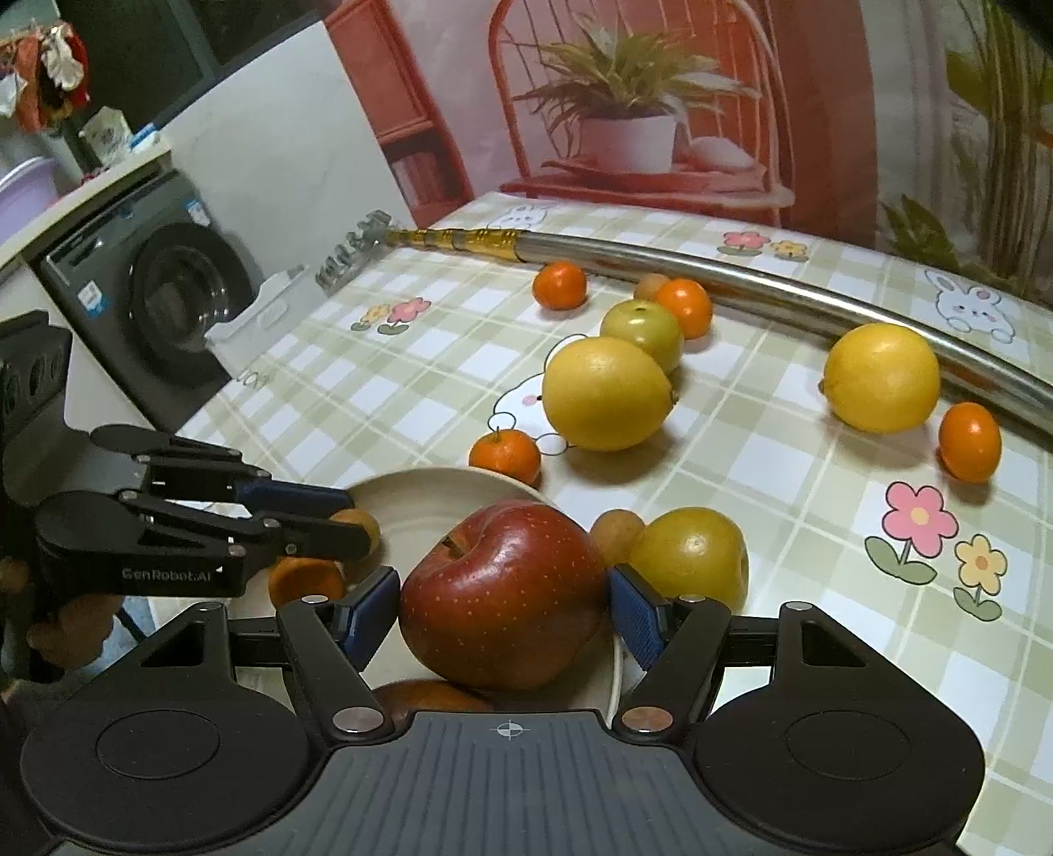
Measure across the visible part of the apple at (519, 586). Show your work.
Physical span ≈ 5.7 cm
Edges: (438, 674), (577, 524)
Span in the image = √((577 - 438)² + (674 - 524)²) = 205 px
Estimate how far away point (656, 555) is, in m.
0.16
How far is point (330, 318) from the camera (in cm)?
48.7
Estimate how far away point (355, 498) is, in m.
0.25
